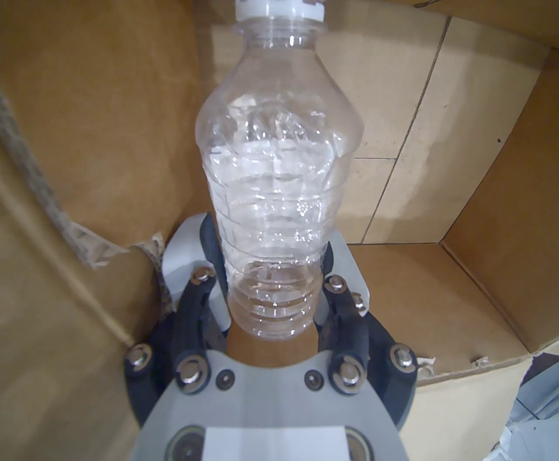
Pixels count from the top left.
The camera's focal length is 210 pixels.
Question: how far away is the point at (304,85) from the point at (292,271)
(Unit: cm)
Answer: About 7.7 cm apart.

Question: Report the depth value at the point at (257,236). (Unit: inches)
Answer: Around 3.6 in.

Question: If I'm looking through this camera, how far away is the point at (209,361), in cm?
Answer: Maybe 6.1 cm.

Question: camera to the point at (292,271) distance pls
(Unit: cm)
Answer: Close to 10.3 cm.

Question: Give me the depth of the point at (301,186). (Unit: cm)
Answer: Looks like 7.9 cm.

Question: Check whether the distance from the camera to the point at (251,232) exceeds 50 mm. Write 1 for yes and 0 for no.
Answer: 1

